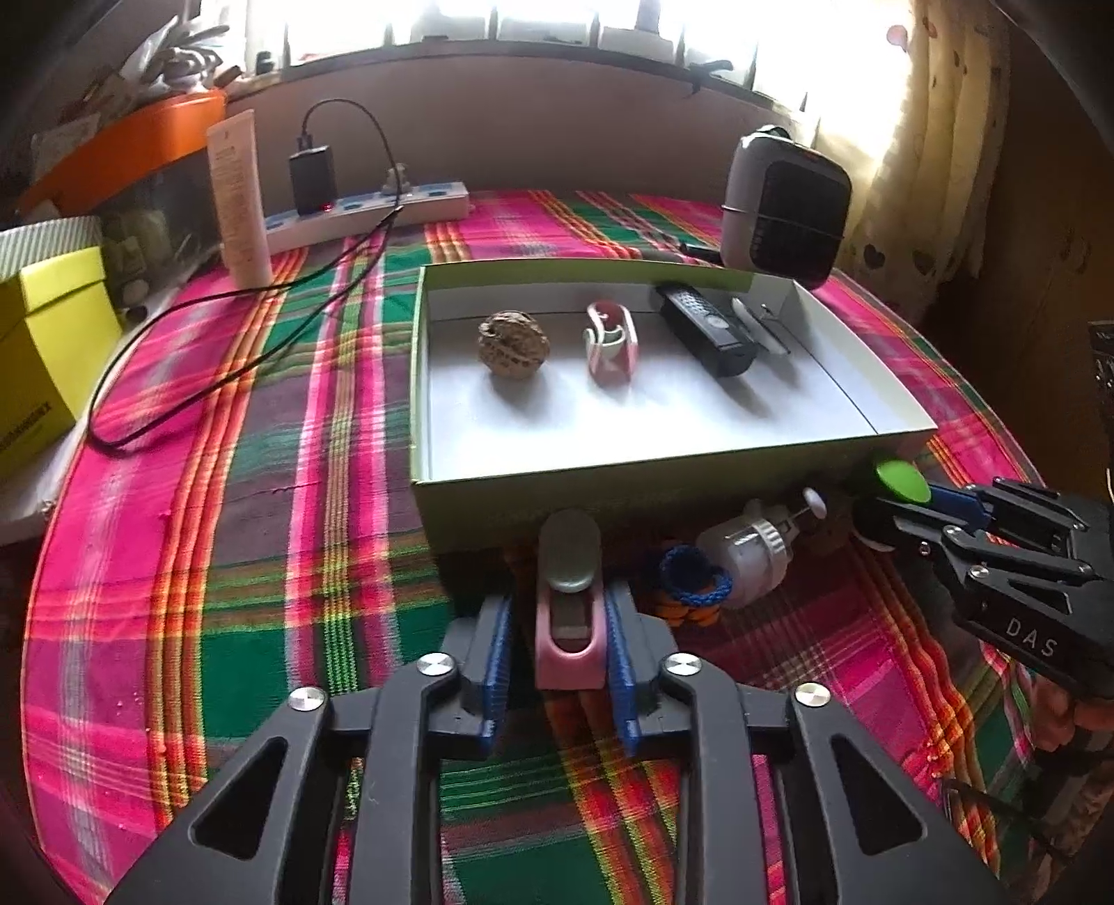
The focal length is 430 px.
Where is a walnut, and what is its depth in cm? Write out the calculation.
Pixel: (512, 345)
Edges: (487, 365), (538, 323)
Size in the image = √((538 - 487)² + (365 - 323)²) = 66 px
Actual size ≈ 2.9 cm
Distance = focal length · actual size / size in the image = 430 · 2.9 / 66 = 18.9 cm
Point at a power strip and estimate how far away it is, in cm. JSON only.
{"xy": [363, 213], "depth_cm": 31.4}
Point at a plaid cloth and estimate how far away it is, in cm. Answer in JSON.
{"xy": [244, 523], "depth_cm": 13.2}
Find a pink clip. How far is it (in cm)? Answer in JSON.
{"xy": [568, 613], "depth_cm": 10.5}
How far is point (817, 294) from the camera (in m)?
0.334
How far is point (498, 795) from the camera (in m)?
0.090
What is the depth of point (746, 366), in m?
0.206
